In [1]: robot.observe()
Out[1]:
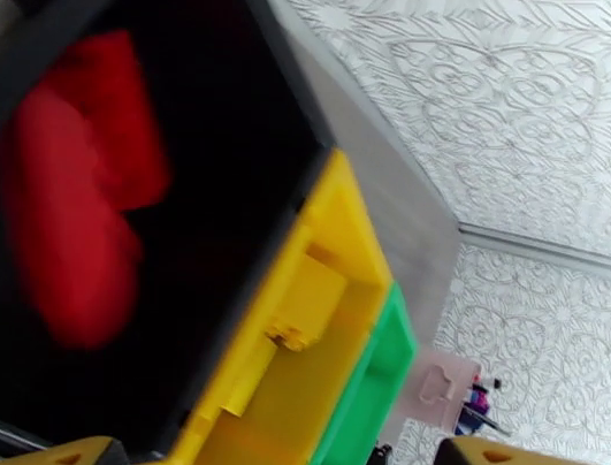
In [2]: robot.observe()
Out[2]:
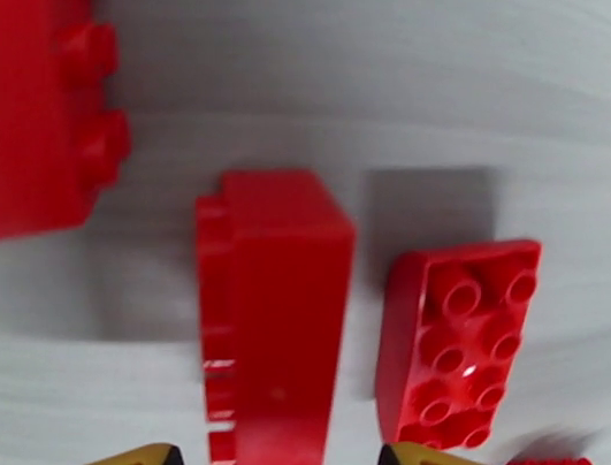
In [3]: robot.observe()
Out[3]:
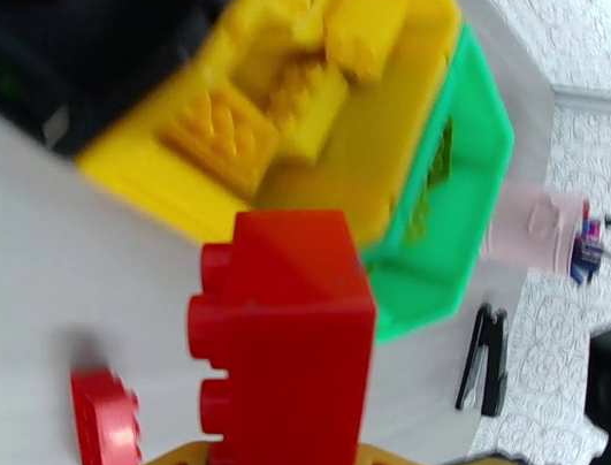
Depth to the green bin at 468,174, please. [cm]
Looks like 33.8 centimetres.
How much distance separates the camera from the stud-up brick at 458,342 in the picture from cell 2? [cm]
It's about 10.0 centimetres away.
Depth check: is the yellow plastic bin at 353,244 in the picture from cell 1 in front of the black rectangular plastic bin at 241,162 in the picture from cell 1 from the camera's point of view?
no
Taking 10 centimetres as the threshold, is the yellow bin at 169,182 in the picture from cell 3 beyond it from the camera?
yes
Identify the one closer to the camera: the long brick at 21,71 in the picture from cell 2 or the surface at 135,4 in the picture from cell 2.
The closer one is the long brick at 21,71 in the picture from cell 2.
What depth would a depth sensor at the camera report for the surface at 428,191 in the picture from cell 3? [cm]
Somewhere near 33.9 centimetres.
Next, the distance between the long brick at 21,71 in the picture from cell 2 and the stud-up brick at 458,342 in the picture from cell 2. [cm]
9.6 centimetres
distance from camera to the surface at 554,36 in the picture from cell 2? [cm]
It's roughly 10.0 centimetres from the lens.
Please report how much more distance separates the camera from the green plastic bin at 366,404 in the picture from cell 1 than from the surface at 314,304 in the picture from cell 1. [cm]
The gap is 11.2 centimetres.
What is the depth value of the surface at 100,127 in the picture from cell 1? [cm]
Maybe 14.3 centimetres.
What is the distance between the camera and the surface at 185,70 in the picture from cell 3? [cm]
The depth is 13.3 centimetres.
